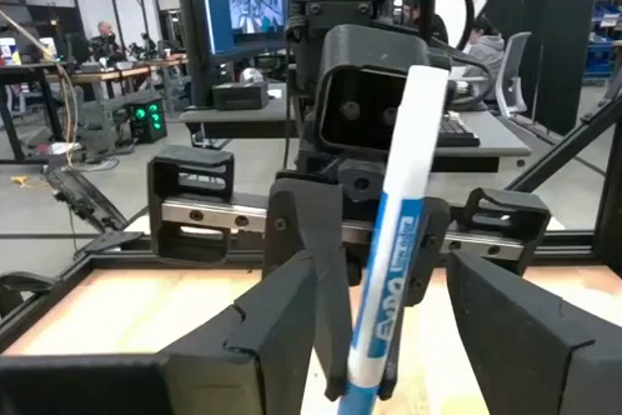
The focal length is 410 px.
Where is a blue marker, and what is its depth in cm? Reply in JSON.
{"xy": [420, 113], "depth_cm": 10.9}
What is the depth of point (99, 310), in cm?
48.6
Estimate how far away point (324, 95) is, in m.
0.178
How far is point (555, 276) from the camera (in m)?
0.530
